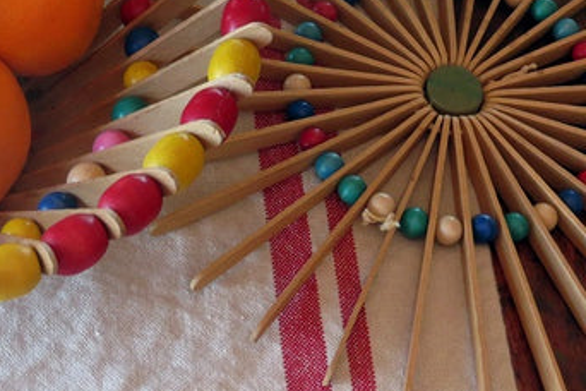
- Depth estimate for the red bead at (77,242), please. Answer in inches. Roughly is fine.
- about 25 inches
- What is the depth value of pixel (398,309) (inches)? Roughly is fine.
- about 29 inches
- How far is pixel (463,153) from where the picture was taken (inches)? Roughly is fine.
- about 29 inches
- Could you estimate how far pixel (532,343) is from the camera (inches)? Roughly is fine.
- about 28 inches
